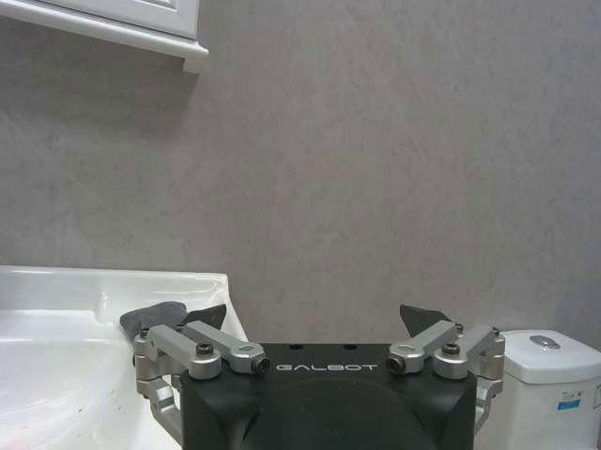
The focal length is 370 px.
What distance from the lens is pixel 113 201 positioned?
63.7 centimetres

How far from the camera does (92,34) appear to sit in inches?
19.59

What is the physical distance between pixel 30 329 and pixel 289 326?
0.47 m

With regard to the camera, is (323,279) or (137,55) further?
(323,279)

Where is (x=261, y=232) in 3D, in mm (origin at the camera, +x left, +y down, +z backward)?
(70, 10, -741)

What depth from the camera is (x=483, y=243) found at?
94.4 cm

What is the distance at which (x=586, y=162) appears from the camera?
1.02 meters

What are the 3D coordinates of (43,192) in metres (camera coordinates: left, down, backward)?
(0.417, -0.058, -0.599)

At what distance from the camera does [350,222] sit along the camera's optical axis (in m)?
0.81

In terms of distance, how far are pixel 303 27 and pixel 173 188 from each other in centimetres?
39.3

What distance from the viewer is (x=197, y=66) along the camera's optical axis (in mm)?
599

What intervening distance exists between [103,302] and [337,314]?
1.576 feet

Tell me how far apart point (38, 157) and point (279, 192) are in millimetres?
416

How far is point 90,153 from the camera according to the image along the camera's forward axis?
2.007 ft

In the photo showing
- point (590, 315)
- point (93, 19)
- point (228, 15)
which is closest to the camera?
point (93, 19)

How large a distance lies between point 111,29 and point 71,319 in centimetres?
44.9

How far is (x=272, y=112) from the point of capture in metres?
0.70

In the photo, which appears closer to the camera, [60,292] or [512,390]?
[60,292]

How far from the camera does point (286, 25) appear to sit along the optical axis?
2.236ft

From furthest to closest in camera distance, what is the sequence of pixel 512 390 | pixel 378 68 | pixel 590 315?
pixel 590 315, pixel 512 390, pixel 378 68

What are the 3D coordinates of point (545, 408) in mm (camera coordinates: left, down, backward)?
(-589, 428, -857)

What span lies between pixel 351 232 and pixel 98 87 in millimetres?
553

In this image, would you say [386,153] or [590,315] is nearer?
[386,153]
